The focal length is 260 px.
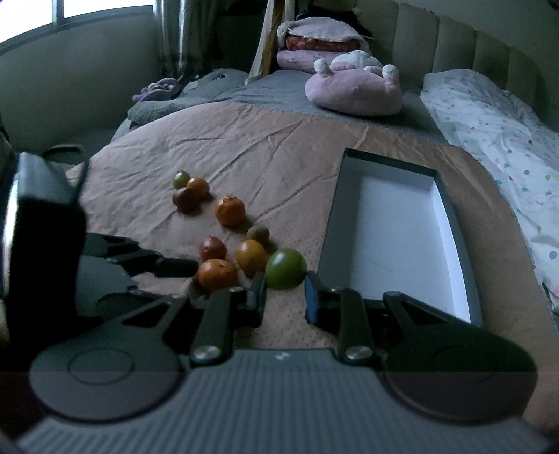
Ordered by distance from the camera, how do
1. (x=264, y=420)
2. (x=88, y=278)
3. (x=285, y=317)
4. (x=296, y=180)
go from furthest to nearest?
(x=296, y=180), (x=285, y=317), (x=88, y=278), (x=264, y=420)

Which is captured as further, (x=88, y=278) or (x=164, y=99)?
(x=164, y=99)

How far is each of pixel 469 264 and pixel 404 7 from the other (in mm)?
1991

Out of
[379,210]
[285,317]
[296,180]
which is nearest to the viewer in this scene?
[285,317]

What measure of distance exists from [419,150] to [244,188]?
414 mm

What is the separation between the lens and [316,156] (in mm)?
476

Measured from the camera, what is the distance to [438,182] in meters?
0.38

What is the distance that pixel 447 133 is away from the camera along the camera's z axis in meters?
0.68

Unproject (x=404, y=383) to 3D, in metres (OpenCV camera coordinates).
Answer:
(0.025, 0.035, 0.041)

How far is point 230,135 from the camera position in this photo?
529mm

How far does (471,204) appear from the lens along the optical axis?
1.294ft

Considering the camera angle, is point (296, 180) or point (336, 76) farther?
point (336, 76)

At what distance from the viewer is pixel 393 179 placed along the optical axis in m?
0.42

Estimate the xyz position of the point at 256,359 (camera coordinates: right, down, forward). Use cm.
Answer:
(-0.6, 3.4, 5.4)

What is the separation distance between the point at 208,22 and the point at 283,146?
158.6 cm

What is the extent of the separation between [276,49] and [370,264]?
1.37 meters

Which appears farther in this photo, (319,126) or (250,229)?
(319,126)

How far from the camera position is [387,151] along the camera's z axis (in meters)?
0.51

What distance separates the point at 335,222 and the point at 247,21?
1849mm

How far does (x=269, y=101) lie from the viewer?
0.75 metres

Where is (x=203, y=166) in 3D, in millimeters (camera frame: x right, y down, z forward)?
(-142, -85, 438)

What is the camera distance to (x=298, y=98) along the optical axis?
0.80 meters

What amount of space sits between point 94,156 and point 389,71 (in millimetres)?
784
